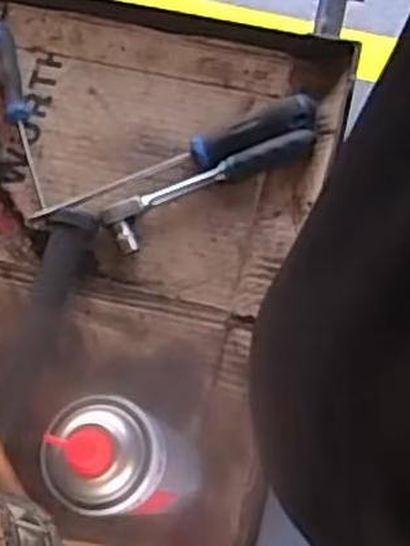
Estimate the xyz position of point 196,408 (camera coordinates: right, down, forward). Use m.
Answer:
(-0.006, 0.107, 0.661)

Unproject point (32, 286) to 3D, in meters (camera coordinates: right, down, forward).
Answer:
(-0.142, 0.011, 0.704)

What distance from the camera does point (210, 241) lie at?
699 mm

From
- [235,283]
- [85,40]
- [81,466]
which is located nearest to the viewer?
[81,466]

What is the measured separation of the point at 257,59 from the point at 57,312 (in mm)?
279

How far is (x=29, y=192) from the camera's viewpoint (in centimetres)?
73.0

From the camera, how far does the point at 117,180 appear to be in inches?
28.40

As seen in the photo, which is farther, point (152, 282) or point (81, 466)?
point (152, 282)

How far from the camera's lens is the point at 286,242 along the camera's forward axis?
0.693m

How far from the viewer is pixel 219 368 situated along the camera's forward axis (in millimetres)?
667

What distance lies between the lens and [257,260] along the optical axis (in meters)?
0.692

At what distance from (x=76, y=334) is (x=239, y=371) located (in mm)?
136

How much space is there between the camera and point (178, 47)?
29.36 inches

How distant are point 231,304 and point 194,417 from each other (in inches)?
3.77

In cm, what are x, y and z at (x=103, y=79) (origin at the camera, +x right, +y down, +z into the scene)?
(-9.0, -17.3, 75.1)

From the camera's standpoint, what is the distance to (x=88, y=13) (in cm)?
75.2

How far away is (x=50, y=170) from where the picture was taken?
2.412ft

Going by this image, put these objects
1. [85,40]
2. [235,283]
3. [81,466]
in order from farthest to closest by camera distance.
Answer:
[85,40]
[235,283]
[81,466]

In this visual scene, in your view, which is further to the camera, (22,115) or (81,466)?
(22,115)

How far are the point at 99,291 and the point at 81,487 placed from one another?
24.9 centimetres

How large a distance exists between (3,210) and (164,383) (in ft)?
0.676

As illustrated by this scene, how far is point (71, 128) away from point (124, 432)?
1.150 feet

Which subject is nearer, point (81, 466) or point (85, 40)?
point (81, 466)
